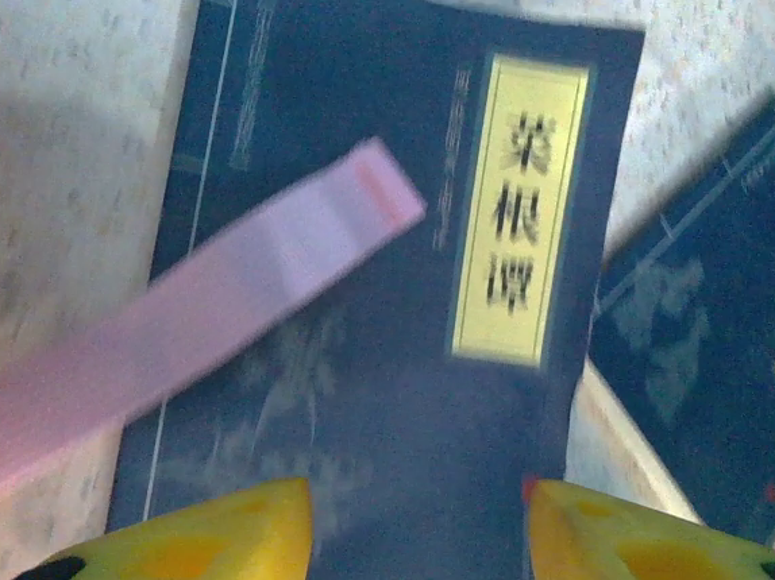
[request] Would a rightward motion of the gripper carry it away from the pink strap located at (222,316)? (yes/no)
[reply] yes
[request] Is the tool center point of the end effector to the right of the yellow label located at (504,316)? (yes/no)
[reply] no
